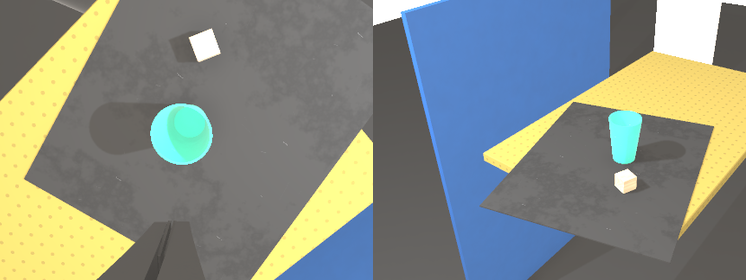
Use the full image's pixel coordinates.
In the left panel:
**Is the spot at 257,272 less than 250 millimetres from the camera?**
no

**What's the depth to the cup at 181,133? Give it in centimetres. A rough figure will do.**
53 centimetres

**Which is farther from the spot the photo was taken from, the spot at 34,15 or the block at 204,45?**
the spot at 34,15

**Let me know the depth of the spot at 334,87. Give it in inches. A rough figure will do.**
20 inches

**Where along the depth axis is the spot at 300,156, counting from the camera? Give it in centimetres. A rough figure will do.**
52 centimetres

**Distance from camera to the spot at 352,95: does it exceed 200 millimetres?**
yes

